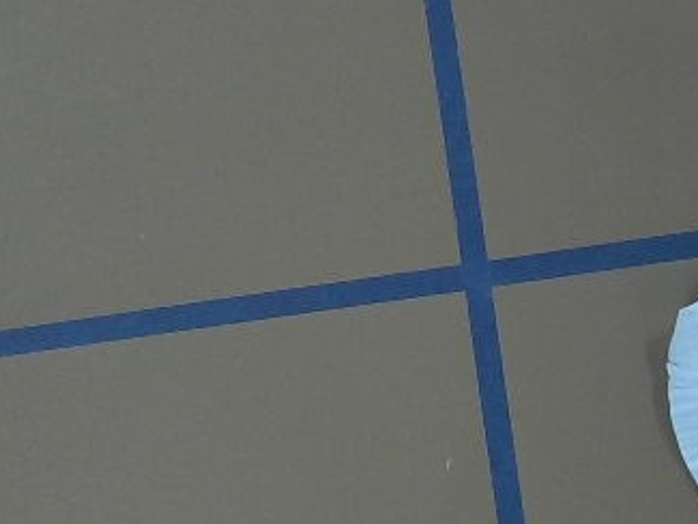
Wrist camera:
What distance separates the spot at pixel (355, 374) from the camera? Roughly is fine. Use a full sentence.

The distance between the lens and the spot at pixel (355, 374) is 0.37m.

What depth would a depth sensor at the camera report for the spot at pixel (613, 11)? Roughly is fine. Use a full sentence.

The camera's distance to the spot at pixel (613, 11) comes out to 0.37m.

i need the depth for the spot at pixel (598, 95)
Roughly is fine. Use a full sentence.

The photo places the spot at pixel (598, 95) at a depth of 0.37m.

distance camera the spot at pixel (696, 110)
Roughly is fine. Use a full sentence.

The spot at pixel (696, 110) is at a depth of 0.36m.

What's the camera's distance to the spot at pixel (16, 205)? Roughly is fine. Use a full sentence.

Along the camera's viewing axis, the spot at pixel (16, 205) is 0.39m out.

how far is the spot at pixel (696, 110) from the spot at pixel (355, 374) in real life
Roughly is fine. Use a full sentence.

In the real scene, the spot at pixel (355, 374) and the spot at pixel (696, 110) are separated by 0.16m, point to point.

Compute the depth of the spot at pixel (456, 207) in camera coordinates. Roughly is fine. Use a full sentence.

From where the picture was taken, the spot at pixel (456, 207) is about 0.37m away.

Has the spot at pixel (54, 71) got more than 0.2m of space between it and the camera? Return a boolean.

true

